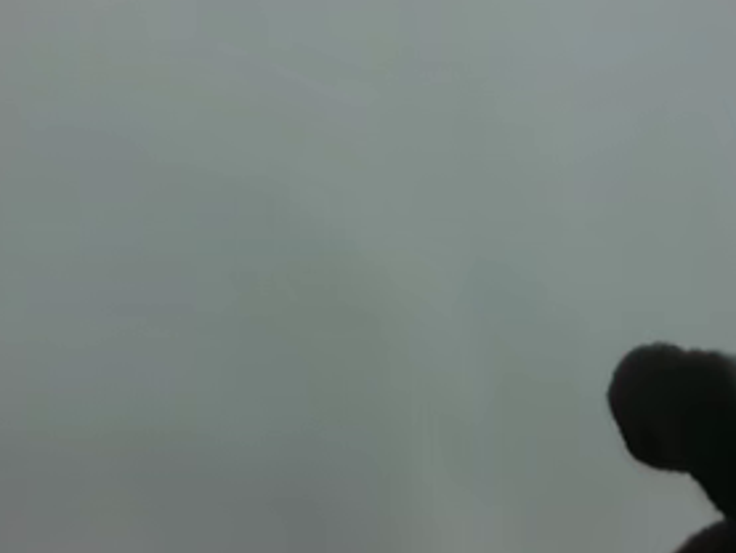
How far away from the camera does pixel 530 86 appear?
1.129 ft

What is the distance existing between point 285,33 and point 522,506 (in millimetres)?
106

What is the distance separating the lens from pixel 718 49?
1.182ft

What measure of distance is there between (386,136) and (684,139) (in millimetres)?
66

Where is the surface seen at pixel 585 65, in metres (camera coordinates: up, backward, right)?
(0.044, -0.349, 0.045)

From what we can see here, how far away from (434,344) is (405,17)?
6.7 centimetres

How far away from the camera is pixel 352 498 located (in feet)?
1.051

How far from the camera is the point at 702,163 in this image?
1.167 feet

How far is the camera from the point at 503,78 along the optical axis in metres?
0.342

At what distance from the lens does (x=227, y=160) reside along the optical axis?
32.0cm

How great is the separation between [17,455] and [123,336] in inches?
1.21

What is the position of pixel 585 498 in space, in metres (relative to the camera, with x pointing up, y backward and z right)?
(-0.045, -0.338, 0.044)

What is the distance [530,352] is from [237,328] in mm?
62

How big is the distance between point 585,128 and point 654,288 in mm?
36

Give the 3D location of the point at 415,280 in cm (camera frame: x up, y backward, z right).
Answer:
(-0.1, -33.0, 1.0)

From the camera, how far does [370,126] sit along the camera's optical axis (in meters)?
0.331

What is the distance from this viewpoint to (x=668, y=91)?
35.5cm

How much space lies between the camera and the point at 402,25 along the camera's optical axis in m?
0.336
